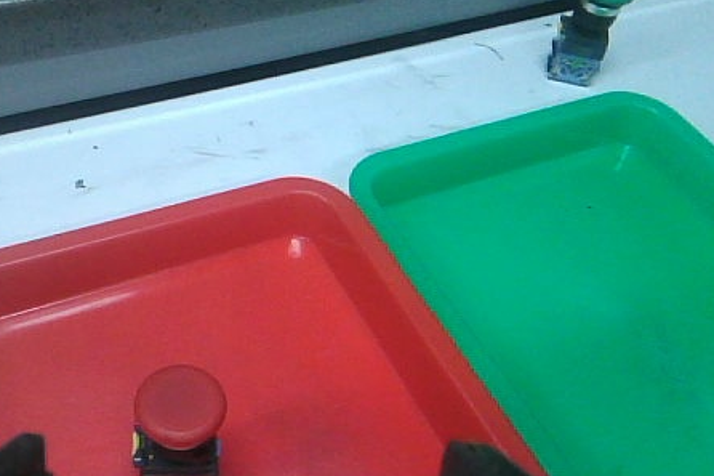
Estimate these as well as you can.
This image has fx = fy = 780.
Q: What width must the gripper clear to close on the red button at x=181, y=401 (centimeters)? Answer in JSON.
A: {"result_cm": 3.7}
